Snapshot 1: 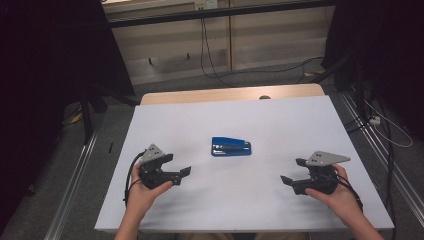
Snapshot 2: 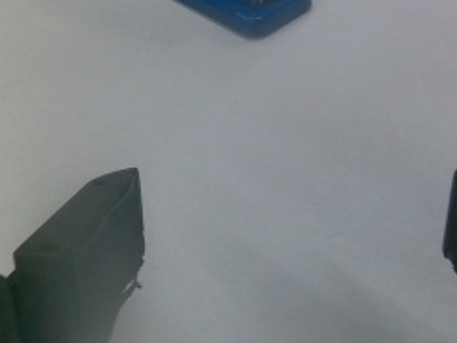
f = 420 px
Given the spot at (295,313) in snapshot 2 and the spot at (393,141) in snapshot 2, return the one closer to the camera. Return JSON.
{"estimate": "spot at (295,313) in snapshot 2"}
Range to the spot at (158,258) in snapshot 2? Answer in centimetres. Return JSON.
{"estimate_cm": 14.8}
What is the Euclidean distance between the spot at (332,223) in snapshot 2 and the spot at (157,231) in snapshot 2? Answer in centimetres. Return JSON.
{"estimate_cm": 6.4}
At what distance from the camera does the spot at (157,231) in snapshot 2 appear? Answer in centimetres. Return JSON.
{"estimate_cm": 15.4}
